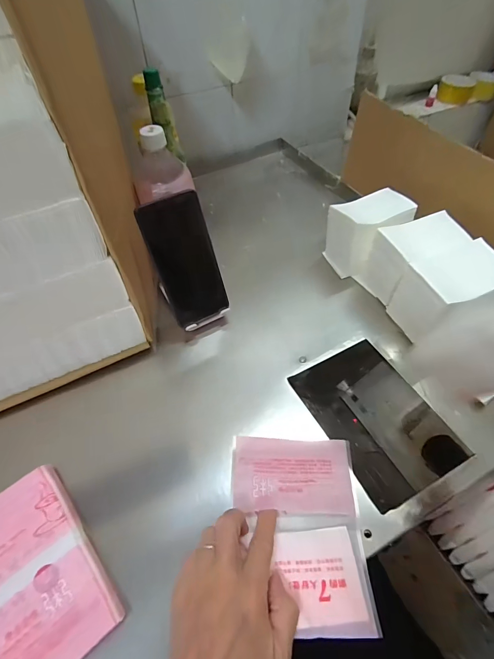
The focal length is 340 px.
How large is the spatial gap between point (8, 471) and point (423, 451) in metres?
0.566

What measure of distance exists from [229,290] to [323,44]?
555mm

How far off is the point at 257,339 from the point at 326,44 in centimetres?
62.5

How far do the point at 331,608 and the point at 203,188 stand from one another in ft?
2.237

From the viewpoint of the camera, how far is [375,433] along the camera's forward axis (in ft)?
1.772

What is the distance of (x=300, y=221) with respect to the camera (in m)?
0.623

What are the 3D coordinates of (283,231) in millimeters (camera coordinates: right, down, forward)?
(65, -175, 611)

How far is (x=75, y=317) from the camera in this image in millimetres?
383

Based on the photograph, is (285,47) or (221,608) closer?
(221,608)

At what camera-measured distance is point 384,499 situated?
1.287 feet

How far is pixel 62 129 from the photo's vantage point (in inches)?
10.20

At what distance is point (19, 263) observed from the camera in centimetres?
32.8

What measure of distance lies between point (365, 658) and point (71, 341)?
511mm

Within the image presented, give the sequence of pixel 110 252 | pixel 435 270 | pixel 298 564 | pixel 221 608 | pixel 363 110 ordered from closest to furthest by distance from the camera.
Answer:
pixel 221 608 → pixel 298 564 → pixel 110 252 → pixel 435 270 → pixel 363 110

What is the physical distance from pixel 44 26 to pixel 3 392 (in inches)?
14.04

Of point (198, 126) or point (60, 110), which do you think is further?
point (198, 126)

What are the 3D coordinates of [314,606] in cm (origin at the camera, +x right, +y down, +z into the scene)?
(5.5, 22.4, 27.8)

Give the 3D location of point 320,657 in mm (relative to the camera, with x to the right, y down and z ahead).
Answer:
(89, 393, 411)

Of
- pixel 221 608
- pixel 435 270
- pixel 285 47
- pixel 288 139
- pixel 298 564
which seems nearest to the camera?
pixel 221 608

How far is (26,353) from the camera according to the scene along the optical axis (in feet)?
1.265

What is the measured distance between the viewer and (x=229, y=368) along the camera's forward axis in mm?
497

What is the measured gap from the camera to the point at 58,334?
387mm

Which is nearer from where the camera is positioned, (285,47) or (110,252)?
(110,252)
